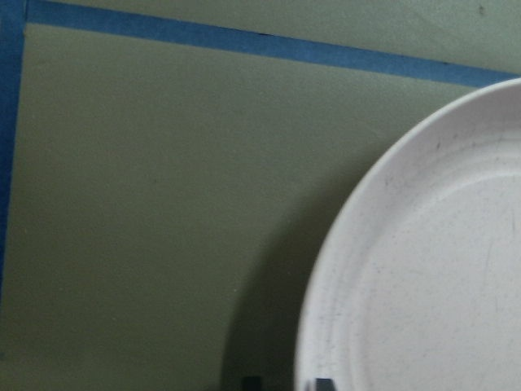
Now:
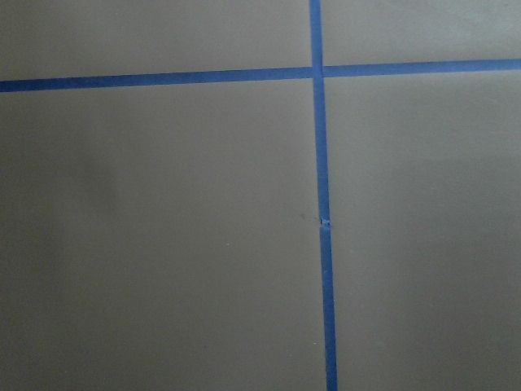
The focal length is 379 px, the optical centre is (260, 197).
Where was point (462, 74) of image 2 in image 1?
[326, 73]
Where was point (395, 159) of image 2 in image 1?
[171, 219]
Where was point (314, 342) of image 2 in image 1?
out of view
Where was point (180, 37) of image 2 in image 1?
out of view
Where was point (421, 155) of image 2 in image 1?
[226, 217]
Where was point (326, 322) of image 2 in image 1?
out of view
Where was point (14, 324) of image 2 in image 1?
out of view
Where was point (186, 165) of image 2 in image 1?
out of view
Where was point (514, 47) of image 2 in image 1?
[425, 42]
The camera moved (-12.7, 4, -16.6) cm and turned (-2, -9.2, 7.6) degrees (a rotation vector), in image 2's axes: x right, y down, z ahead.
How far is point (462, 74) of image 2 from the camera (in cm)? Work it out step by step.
In image 1: (326, 73)
Lens distortion: small
Without the rotation = (326, 73) rotated by (2, 9.2, -7.6) degrees = (373, 41)
Shift in x = 373 - 462 = -89 px
Pixels from centre = 373 - 260 = 113 px
Depth = (focal length * move right - pixels from centre * move ahead) / shift = (379 * (-12.7) - 113 * (-16.6)) / (-89) = (-4813.3 - (-1875.8)) / (-89) = -2937.5 / (-89) = 33.0 cm
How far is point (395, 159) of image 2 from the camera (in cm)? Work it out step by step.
In image 1: (171, 219)
Lens distortion: small
Without the rotation = (171, 219) rotated by (2, 9.2, -7.6) degrees = (236, 213)
Shift in x = 236 - 395 = -159 px
Pixels from centre = 236 - 260 = -24 px
Depth = (focal length * move right - pixels from centre * move ahead) / shift = (379 * (-12.7) - (-24) * (-16.6)) / (-159) = (-4813.3 - 398.4) / (-159) = -5211.7 / (-159) = 32.8 cm
